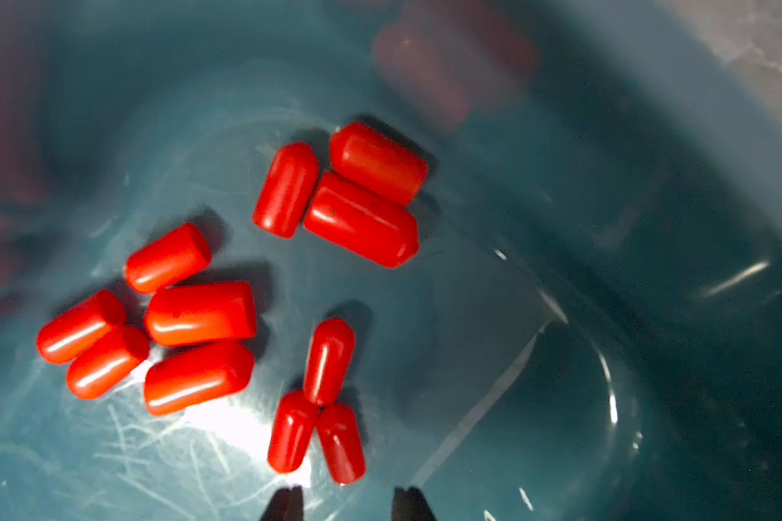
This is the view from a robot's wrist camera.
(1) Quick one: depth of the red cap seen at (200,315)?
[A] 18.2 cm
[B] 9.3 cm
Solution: [B] 9.3 cm
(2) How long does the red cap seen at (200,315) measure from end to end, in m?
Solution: 0.023 m
